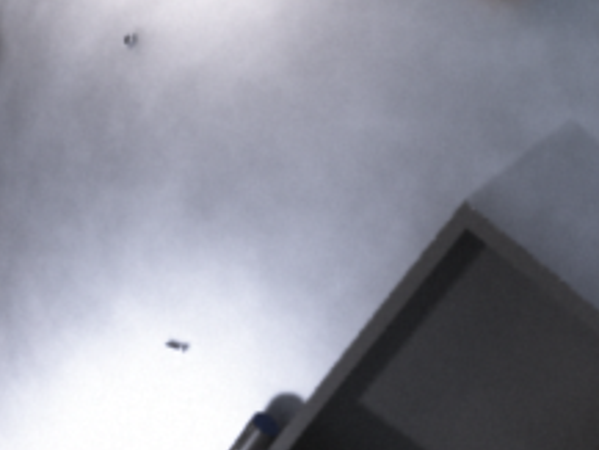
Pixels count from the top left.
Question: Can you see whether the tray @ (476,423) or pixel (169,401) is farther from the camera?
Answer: pixel (169,401)

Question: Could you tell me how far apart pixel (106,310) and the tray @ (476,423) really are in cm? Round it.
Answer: 27

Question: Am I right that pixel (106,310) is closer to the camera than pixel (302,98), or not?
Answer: no

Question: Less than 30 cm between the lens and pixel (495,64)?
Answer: yes

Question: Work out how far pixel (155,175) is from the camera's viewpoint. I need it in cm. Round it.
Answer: 31

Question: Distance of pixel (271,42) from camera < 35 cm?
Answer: yes

